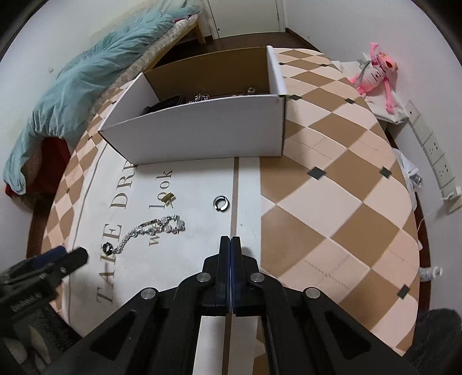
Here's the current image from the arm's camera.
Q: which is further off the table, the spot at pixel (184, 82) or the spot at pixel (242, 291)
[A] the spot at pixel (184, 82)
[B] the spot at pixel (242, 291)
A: [B]
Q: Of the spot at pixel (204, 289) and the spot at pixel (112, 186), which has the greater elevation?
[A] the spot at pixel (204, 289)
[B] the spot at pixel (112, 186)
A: [A]
